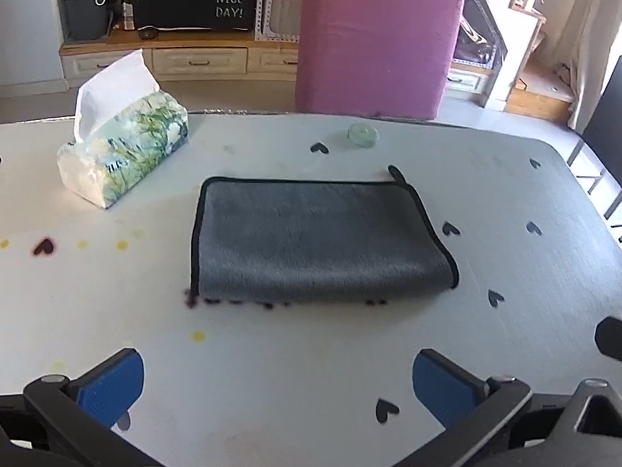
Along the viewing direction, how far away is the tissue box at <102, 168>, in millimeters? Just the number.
461
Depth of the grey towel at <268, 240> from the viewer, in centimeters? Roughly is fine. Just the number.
48
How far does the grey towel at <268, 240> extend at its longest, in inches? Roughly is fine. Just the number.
11
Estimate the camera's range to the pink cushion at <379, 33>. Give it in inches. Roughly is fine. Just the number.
66
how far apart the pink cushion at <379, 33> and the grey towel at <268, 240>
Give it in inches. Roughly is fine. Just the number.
63
